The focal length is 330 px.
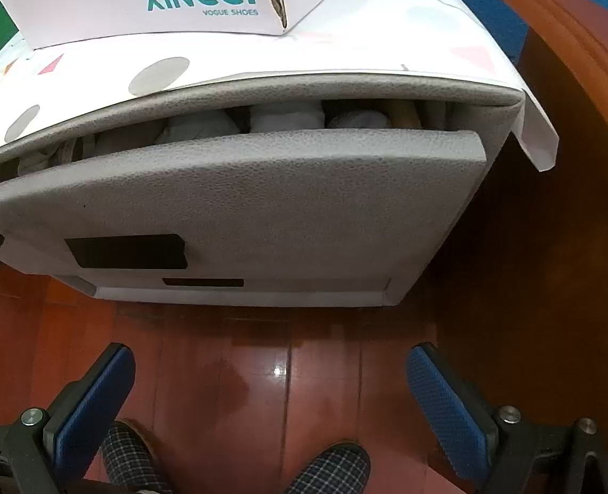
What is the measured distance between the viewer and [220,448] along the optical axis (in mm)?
457

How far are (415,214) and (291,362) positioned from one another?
40.9 cm

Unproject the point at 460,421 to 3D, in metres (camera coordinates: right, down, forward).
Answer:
(0.042, 0.045, 0.070)

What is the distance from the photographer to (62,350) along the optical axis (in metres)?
0.53

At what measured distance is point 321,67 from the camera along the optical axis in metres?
0.12

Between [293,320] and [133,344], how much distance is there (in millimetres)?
309

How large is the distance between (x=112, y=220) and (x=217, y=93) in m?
0.11

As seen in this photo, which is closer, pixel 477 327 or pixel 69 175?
pixel 69 175

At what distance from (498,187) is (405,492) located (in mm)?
483

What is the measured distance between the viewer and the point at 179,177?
0.466 feet

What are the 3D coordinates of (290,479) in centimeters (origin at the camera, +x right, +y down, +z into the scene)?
(-1.4, 37.6, 43.4)

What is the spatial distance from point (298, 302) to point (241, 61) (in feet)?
1.15

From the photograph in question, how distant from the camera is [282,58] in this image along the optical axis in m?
0.12

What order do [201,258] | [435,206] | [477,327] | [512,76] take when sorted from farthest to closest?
[477,327], [201,258], [435,206], [512,76]

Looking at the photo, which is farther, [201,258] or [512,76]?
[201,258]

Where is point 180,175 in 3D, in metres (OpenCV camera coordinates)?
(-0.056, -0.033, 0.141)

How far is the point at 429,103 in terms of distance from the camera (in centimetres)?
19.1

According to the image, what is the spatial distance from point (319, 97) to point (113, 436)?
582 millimetres

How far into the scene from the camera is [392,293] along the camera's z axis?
0.41 metres

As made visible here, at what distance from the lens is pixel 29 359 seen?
520 millimetres

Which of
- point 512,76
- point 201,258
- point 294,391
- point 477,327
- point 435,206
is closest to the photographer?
point 512,76

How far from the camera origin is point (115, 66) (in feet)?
0.47

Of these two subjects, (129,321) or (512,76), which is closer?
(512,76)
